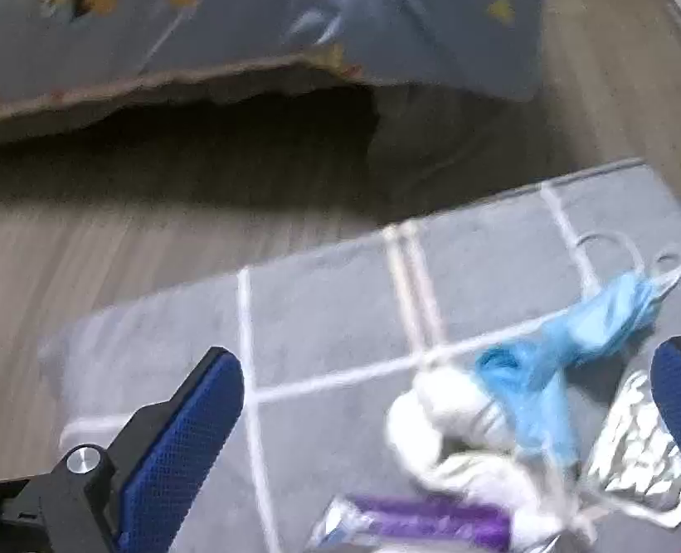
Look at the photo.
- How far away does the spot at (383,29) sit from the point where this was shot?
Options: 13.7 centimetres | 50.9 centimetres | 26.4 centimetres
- 50.9 centimetres
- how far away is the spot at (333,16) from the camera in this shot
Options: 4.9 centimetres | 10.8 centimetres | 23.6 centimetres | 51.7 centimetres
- 51.7 centimetres
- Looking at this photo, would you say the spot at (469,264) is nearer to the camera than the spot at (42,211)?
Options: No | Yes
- Yes
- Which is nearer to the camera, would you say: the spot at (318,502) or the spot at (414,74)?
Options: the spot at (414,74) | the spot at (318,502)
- the spot at (318,502)
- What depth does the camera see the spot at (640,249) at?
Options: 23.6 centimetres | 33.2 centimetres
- 33.2 centimetres
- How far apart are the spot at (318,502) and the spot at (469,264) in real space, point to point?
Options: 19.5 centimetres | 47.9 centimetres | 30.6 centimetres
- 19.5 centimetres
